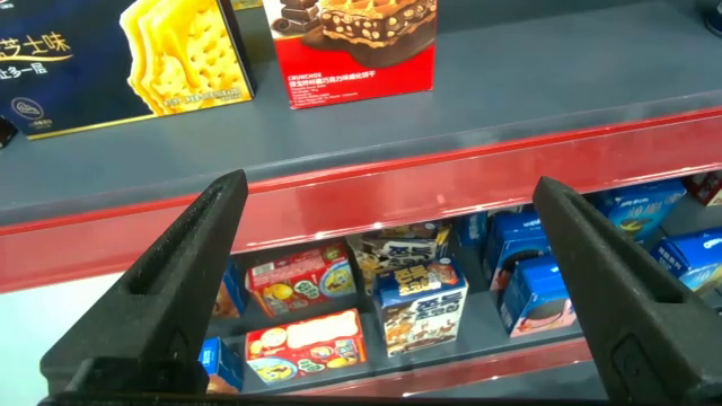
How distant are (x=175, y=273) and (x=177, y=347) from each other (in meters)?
0.02

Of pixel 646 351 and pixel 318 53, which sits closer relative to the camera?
pixel 646 351

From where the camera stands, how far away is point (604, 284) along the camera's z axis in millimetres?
89

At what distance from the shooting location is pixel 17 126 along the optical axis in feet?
0.77

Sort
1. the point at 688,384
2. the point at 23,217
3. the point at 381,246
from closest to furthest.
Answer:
1. the point at 688,384
2. the point at 23,217
3. the point at 381,246

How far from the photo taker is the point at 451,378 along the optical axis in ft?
1.63

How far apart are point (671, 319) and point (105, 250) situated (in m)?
0.24

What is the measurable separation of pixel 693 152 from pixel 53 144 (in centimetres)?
38.9

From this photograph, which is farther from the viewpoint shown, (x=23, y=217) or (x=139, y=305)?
(x=23, y=217)

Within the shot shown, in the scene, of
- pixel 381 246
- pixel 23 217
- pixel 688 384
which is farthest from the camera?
pixel 381 246

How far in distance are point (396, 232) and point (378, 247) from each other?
0.03m

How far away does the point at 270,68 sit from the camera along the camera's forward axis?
0.27 meters

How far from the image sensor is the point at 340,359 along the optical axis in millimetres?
480

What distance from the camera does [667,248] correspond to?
1.472 ft

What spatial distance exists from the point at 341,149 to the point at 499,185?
9.1cm

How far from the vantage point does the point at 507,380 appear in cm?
50.7

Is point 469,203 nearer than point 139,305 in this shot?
No

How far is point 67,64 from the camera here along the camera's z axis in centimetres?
21.4

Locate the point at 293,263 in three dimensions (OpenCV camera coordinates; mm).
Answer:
(-93, 80, 516)

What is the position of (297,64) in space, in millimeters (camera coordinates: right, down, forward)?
(-37, -82, 215)

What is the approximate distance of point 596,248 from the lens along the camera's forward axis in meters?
0.09

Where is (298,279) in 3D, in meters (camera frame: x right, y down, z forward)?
(-0.086, 0.101, 0.512)

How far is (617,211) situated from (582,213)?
476 mm
